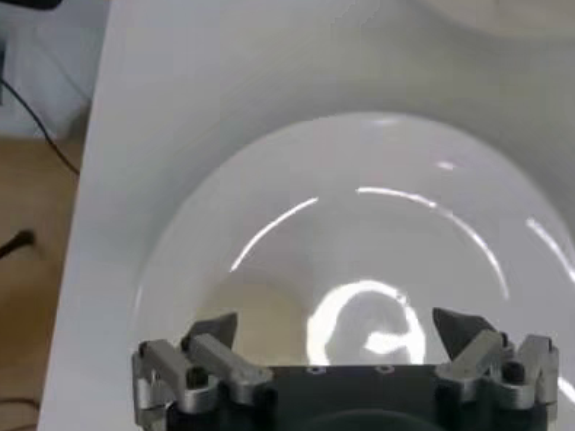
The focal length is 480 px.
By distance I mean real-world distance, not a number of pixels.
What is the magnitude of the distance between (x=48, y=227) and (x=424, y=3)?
95.8cm

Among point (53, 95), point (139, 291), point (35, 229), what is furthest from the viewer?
point (35, 229)

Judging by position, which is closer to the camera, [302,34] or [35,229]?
[302,34]

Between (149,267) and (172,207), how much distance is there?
45 millimetres

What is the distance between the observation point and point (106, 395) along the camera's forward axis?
0.339 m

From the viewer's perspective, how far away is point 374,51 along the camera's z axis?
32.7 cm

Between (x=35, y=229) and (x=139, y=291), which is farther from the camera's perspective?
(x=35, y=229)

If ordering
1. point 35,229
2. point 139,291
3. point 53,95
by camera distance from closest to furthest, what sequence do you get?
point 139,291 < point 53,95 < point 35,229

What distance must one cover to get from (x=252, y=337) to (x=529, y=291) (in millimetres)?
195

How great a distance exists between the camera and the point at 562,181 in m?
0.334

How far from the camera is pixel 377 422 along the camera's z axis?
134mm

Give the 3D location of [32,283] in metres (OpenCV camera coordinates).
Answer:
(-0.545, 0.145, 1.058)

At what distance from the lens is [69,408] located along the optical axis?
33.9cm

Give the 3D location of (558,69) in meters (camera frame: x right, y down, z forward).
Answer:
(0.194, -0.105, 0.329)

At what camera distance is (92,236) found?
332mm

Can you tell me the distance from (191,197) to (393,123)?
0.137 meters

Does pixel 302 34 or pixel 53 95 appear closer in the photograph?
pixel 302 34

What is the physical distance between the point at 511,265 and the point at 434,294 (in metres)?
0.057

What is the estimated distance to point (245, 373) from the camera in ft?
0.521

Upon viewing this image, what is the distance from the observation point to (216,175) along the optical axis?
1.002ft

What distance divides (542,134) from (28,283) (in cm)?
105.4

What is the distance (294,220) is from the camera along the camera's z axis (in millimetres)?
325

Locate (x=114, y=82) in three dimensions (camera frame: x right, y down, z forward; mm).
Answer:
(-115, -89, 326)
